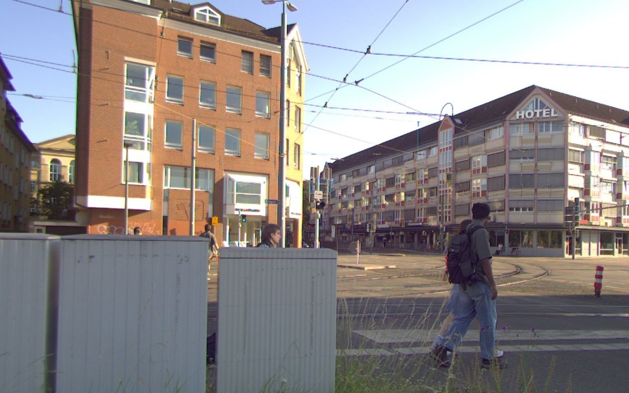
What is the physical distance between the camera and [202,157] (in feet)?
115

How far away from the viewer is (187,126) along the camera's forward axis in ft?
115

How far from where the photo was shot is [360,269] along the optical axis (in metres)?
19.0

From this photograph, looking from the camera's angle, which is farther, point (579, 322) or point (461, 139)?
point (461, 139)

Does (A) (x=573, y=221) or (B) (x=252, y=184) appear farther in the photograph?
(A) (x=573, y=221)

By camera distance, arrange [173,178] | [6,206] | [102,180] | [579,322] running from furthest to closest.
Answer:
[6,206], [173,178], [102,180], [579,322]

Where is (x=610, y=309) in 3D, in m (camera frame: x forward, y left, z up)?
(8.86, -6.21, -2.27)

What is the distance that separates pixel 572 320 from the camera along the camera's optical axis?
295 inches

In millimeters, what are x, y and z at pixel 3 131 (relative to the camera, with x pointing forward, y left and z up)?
(46279, 29840, 5880)

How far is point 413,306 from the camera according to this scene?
916 centimetres

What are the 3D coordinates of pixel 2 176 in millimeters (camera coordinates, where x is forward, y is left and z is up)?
(46666, 30396, 1713)

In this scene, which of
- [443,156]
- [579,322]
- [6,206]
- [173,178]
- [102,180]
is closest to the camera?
[579,322]

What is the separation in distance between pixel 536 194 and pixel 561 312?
49204 millimetres

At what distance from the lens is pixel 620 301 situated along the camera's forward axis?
1031cm

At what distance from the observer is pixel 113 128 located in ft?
105

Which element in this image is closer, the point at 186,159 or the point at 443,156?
the point at 186,159

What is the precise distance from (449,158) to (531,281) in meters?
51.4

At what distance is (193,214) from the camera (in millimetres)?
34612

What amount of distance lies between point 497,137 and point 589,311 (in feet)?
168

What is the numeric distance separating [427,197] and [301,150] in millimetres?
30906

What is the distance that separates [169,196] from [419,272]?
72.8ft

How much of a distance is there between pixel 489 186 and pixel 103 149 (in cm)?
4468

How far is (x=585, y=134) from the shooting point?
2113 inches
